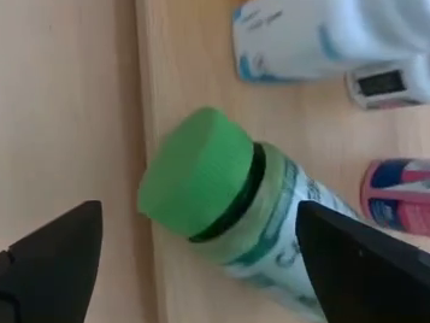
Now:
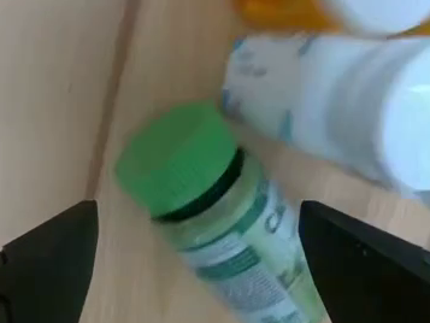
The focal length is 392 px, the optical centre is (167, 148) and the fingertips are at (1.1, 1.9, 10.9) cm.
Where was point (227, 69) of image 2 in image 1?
[234, 40]
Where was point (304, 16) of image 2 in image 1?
out of view
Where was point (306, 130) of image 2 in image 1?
[345, 36]
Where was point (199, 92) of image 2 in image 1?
[218, 79]
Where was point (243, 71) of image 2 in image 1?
[254, 26]
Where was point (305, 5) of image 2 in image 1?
out of view
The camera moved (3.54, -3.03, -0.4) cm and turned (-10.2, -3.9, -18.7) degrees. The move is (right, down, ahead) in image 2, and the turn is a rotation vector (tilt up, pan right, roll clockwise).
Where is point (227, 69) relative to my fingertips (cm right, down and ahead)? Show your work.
Match in image 1: (234, 40)
Lens distortion: small
With the camera's turn undone = (234, 40) rotated by (10.2, 3.9, 18.7) degrees = (312, -6)
Disparity in x = 312 - 227 = 85 px
Pixels from centre = 312 - 167 = 145 px
Depth = (focal length * move right - pixels from centre * move ahead) / disparity = (392 * 3.54 - 145 * (-0.4)) / 85 = (1387.68 - (-58)) / 85 = 1445.68 / 85 = 17.0 cm
Right of the camera = (x - centre x) * depth / focal length = (227 - 167) * 17.0 / 392 = 2.6 cm
Down from the camera = (y - centre y) * depth / focal length = (69 - 148) * 17.0 / 392 = -3.4 cm
From the fingertips = (right, down, depth) - fingertips = (2.6, -3.4, 17.0) - (1.1, 1.9, 10.9) = (1.5, -5.3, 6.1) cm
Between the fingers? no
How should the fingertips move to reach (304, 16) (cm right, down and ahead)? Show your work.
Match in image 1: out of view, so can't triangulate
Depth ≈ 13.0 cm
Right of the camera = (x - centre x) * depth / focal length = (304 - 167) * 13.0 / 392 = 4.5 cm
Down from the camera = (y - centre y) * depth / focal length = (16 - 148) * 13.0 / 392 = -4.4 cm
From the fingertips = (right, down, depth) - fingertips = (4.5, -4.4, 13.0) - (1.1, 1.9, 10.9) = (3.4, -6.3, 2.1) cm
Between the fingers? no
